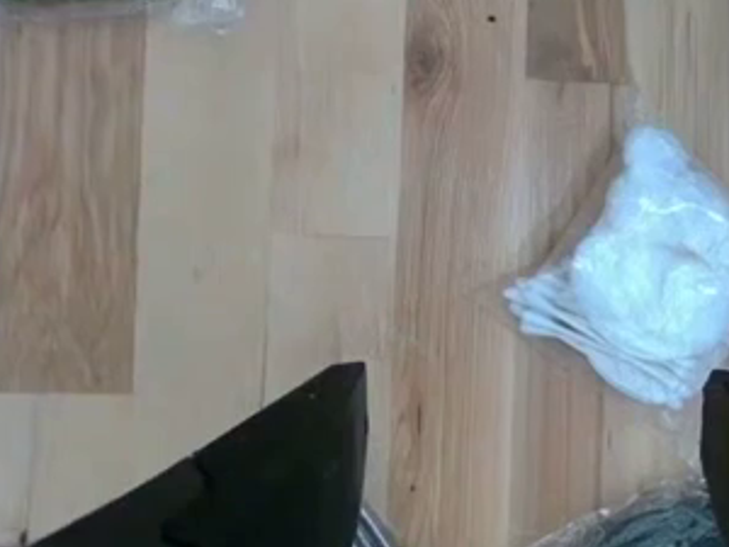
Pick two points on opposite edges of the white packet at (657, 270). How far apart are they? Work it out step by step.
Physical size ≈ 7.6 cm
Endpoints: (588, 360), (722, 188)
Apparent size = √((722 − 588)² + (360 − 188)²) = 218 px
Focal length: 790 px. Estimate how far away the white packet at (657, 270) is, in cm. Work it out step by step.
Distance = focal length × physical size ÷ apparent size = 790 × 7.6 ÷ 218 = 27.5 cm
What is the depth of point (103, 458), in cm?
26.3
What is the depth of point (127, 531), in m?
0.06
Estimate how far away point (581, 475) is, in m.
0.29
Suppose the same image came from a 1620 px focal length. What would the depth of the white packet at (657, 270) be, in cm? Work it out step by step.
Distance = focal length × physical size ÷ apparent size = 1620 × 7.6 ÷ 218 = 56.5 cm
